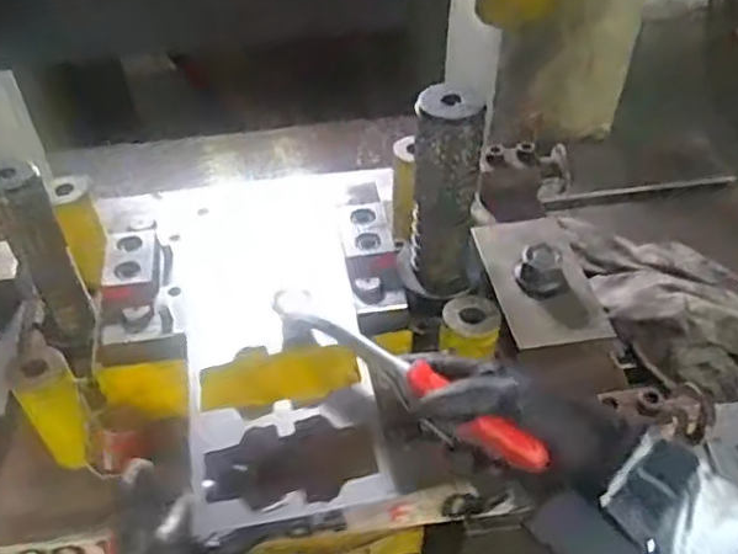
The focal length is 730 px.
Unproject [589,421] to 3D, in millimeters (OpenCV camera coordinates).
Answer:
(112, 76, 375)

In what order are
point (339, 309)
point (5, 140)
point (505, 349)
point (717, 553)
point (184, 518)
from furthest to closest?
point (5, 140) > point (505, 349) > point (339, 309) > point (184, 518) > point (717, 553)

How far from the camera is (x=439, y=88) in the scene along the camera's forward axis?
0.53 metres

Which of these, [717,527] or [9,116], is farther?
[9,116]

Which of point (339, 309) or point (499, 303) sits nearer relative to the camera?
point (339, 309)

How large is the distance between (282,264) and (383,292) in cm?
8.1

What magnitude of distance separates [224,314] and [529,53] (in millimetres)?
623

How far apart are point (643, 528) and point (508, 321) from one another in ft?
0.94

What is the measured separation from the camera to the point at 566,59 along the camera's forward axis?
100.4 cm

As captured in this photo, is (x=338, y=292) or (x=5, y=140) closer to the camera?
(x=338, y=292)

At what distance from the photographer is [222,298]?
1.791ft

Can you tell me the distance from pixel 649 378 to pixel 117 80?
1.06 m

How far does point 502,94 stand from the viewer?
39.84 inches

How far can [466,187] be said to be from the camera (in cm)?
53.4

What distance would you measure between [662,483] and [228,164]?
1.14 m

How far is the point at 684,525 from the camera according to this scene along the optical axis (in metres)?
0.35

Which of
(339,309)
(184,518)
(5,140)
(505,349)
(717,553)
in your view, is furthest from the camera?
(5,140)

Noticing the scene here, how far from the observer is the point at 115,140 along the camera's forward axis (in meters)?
1.43

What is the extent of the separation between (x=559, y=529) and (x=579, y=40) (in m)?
0.78

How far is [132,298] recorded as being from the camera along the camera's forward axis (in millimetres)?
541

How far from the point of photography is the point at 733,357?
2.442 ft

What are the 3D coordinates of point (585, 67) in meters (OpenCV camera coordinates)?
(0.272, -0.255, 1.011)

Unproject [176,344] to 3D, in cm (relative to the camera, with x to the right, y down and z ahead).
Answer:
(-13.9, 5.0, 51.9)
